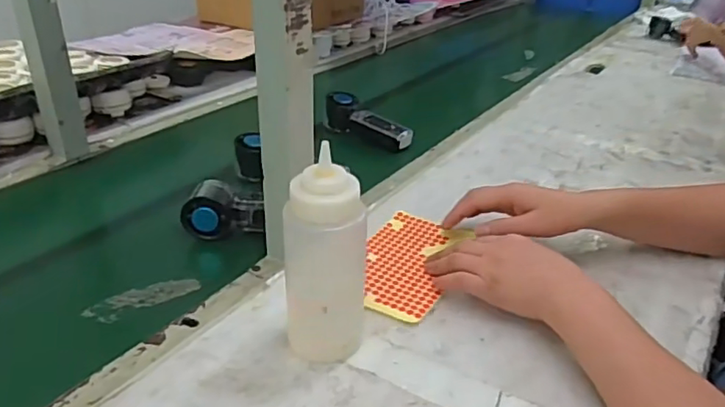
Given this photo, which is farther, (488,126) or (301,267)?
(488,126)

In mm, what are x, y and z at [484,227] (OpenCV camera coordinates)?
(135, 27, 646)

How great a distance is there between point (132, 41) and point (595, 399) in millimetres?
1270

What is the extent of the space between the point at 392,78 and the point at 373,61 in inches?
4.67

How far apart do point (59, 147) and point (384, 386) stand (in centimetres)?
65.2

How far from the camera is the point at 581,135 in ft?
3.425

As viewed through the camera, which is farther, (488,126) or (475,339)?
(488,126)

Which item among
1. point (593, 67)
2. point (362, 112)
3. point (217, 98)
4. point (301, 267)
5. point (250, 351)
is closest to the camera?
point (301, 267)

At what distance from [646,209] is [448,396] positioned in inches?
13.32

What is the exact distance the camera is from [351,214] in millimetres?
460

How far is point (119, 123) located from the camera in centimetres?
101.5

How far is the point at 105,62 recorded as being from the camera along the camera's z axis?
3.471 feet

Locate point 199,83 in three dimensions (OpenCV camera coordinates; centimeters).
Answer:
(-34.8, -25.7, 124.3)

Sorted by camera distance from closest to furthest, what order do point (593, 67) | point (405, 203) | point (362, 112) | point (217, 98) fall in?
point (405, 203), point (362, 112), point (217, 98), point (593, 67)

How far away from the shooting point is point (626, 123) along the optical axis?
1135 mm

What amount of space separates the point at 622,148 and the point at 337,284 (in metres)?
0.716

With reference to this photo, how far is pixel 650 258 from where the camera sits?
680mm

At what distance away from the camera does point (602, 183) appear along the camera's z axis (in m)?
0.861

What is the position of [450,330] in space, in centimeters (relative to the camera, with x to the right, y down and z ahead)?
(8.4, 12.3, 55.9)

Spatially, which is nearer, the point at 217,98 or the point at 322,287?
the point at 322,287

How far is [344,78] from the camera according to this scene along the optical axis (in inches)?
60.99

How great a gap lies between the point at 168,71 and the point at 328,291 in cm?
88.3

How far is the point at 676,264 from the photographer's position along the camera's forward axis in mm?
673
